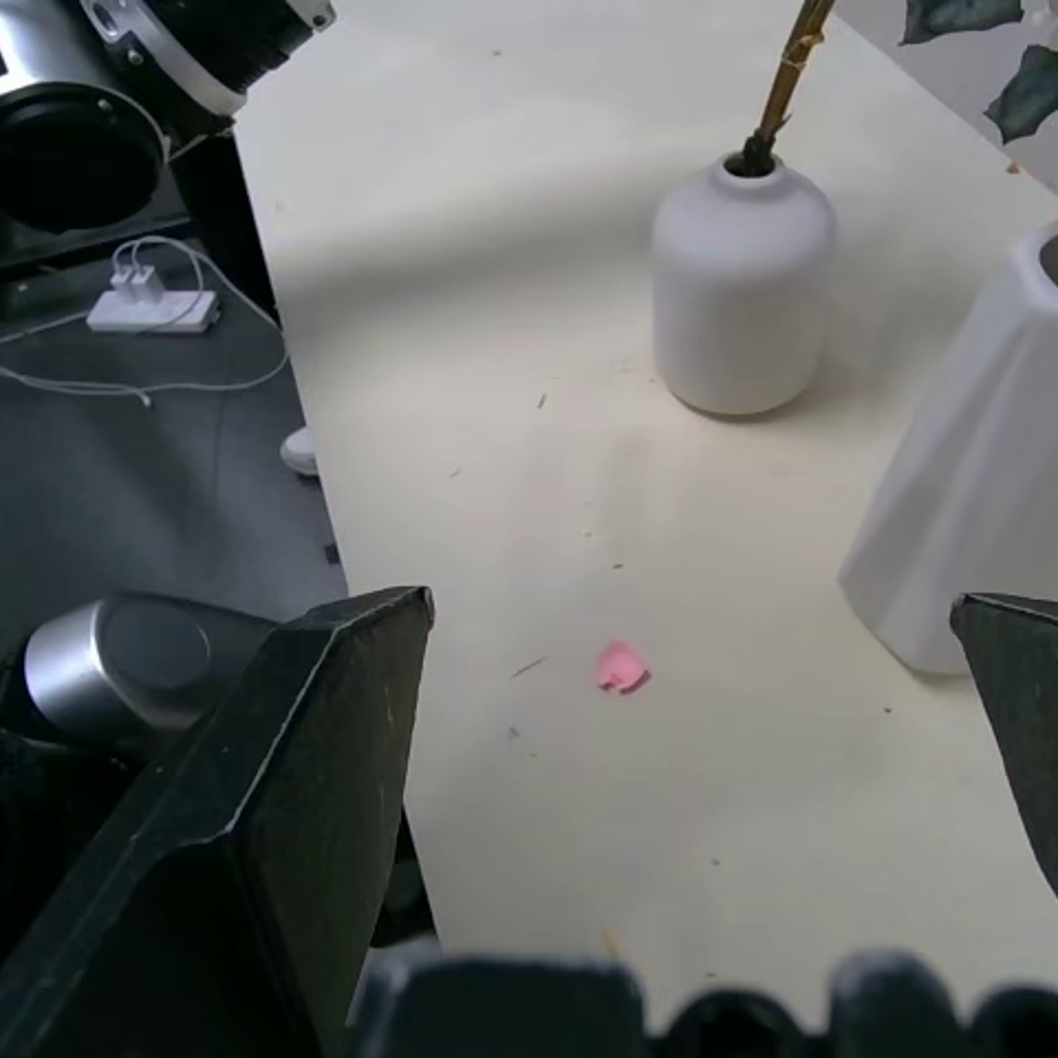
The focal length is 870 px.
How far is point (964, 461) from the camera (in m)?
0.237
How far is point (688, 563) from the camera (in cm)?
32.8
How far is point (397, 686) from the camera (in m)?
0.094
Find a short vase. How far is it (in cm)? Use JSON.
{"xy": [746, 287], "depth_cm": 31.4}
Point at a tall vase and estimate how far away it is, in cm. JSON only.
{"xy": [1019, 455], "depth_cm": 22.4}
